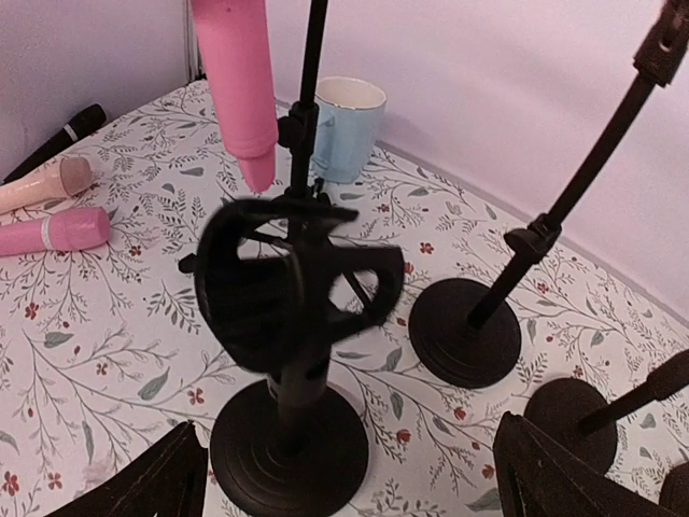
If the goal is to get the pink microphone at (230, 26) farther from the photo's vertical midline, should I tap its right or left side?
right
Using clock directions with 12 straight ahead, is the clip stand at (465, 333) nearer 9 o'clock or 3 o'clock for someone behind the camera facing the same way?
3 o'clock
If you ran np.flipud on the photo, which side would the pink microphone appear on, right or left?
left
